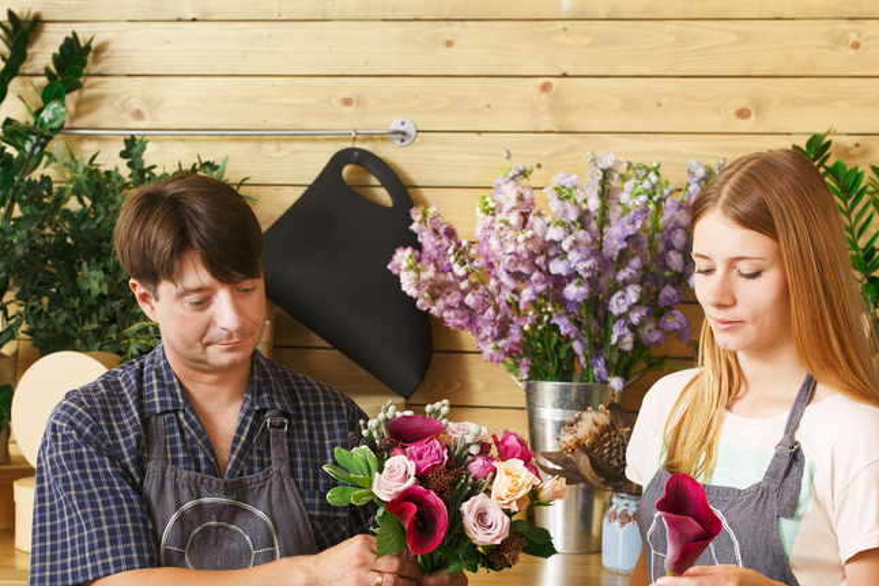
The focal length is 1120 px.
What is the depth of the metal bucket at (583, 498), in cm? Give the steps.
Endpoints: (568, 381), (568, 553)
Actual size ≈ 38.5 cm
Apparent size = 553 − 381 = 172 px
Distance = focal length × actual size / apparent size = 1120 × 38.5 / 172 = 250.7 cm
